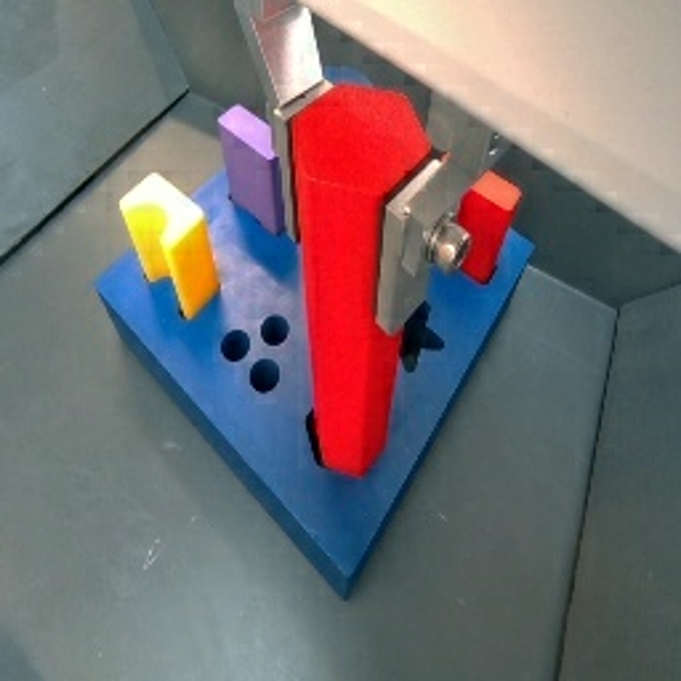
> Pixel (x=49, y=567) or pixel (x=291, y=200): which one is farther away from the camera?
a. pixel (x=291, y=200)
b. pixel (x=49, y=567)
b
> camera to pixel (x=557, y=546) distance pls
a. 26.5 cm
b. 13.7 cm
a
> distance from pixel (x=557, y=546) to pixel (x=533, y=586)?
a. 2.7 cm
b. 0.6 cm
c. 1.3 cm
a
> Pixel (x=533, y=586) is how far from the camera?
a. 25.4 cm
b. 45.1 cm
a
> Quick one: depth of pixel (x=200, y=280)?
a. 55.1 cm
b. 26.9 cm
b
